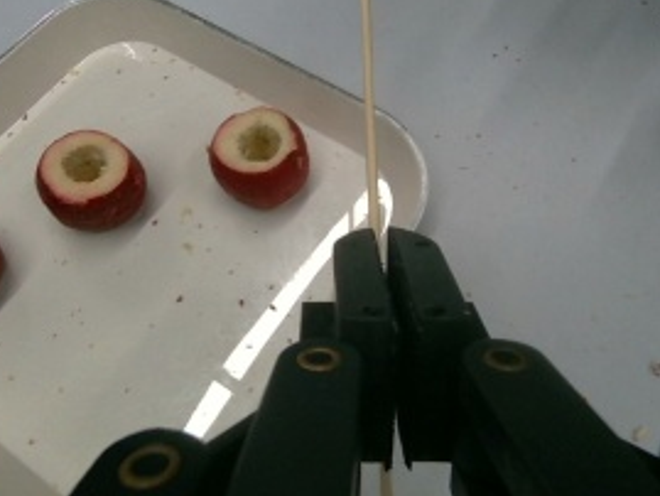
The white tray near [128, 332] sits 15.8 centimetres from the camera.
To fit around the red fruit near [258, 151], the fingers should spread 3.1 centimetres.
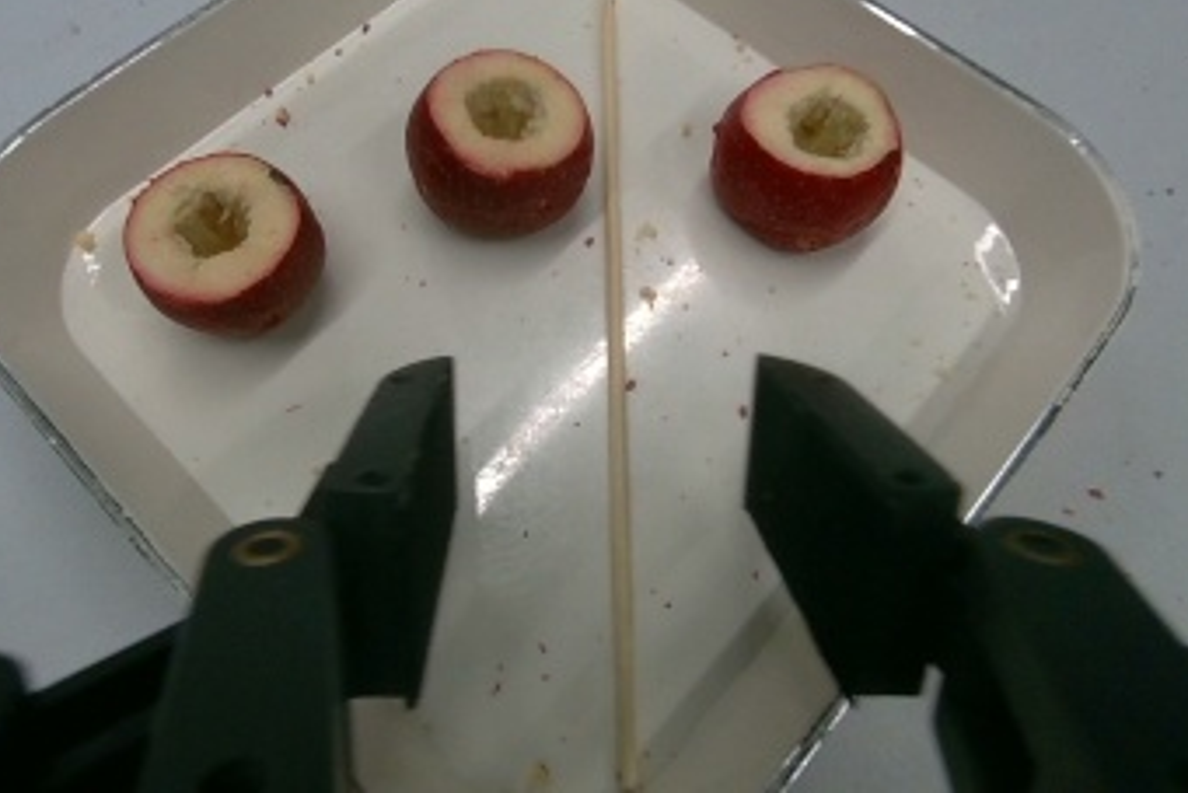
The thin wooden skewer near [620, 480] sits 12.0 centimetres from the camera.
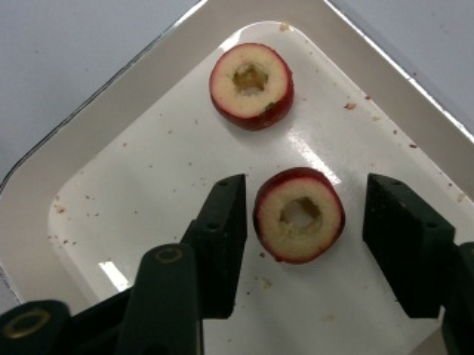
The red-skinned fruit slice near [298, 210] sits 10.4 centimetres from the camera.
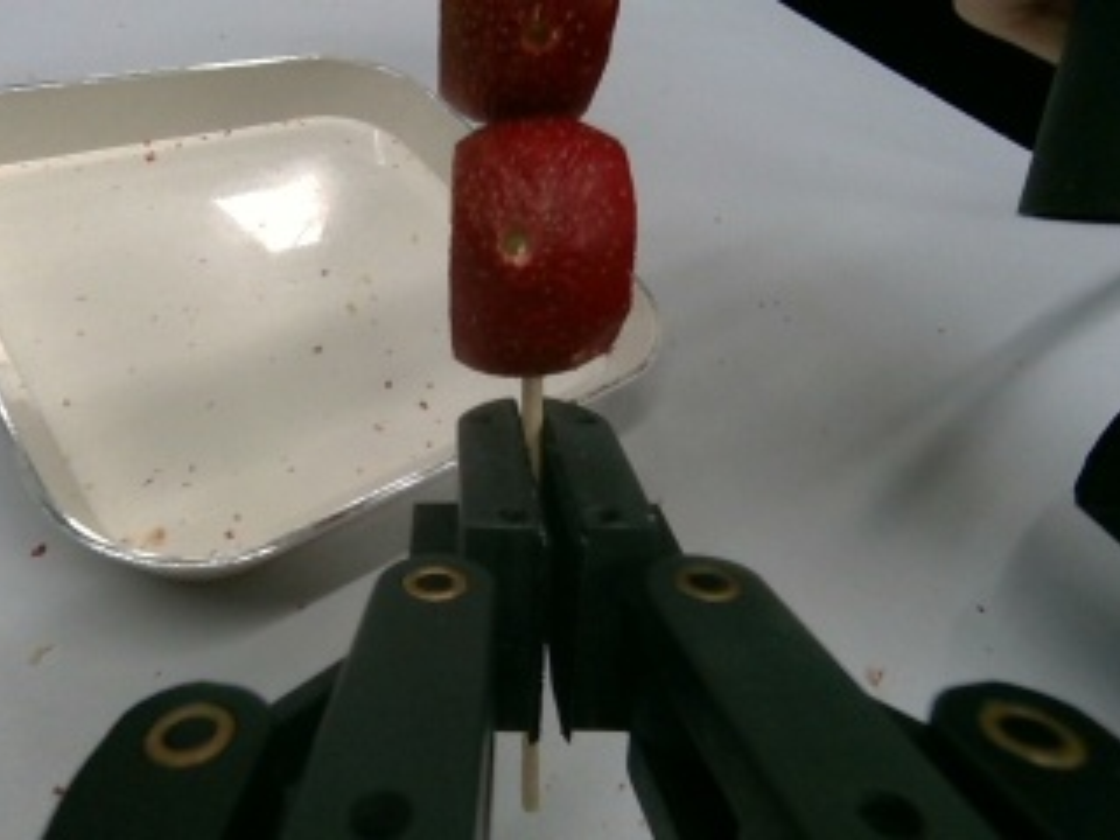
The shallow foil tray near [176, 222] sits 19.8 centimetres from the camera.
